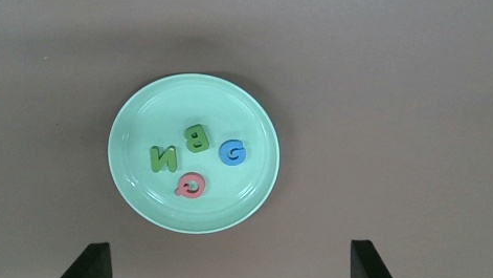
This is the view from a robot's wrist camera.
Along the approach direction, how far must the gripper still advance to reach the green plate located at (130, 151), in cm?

about 31.8 cm

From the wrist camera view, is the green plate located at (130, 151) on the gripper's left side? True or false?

true

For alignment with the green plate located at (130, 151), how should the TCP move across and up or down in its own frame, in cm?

13.8 cm left, 3.8 cm down

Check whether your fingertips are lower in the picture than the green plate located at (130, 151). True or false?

true

